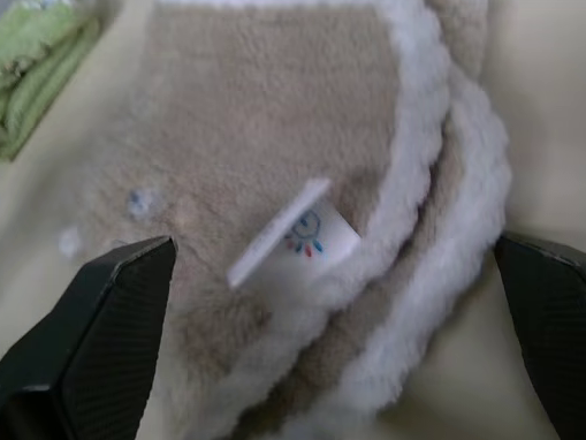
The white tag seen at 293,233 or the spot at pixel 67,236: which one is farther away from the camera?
spot at pixel 67,236

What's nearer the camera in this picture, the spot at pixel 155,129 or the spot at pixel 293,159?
spot at pixel 293,159

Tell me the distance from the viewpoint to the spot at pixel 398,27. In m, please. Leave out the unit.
0.106

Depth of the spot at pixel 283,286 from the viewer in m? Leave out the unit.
0.101

